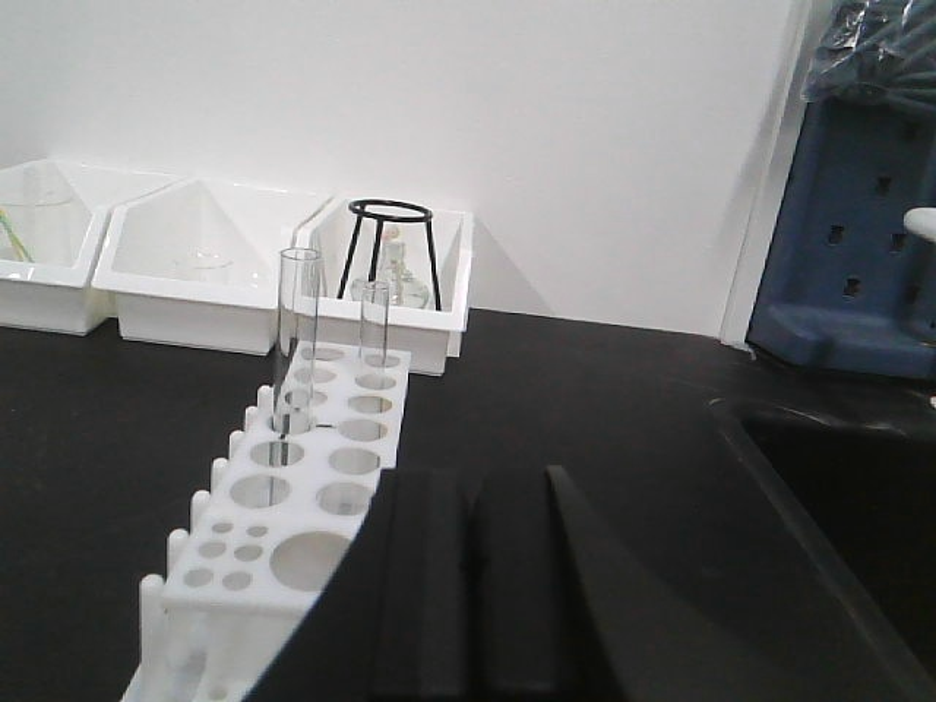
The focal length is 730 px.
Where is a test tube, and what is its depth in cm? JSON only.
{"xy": [300, 263], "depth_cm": 31.0}
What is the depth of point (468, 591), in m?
0.083
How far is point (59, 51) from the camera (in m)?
0.762
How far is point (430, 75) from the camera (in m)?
0.767
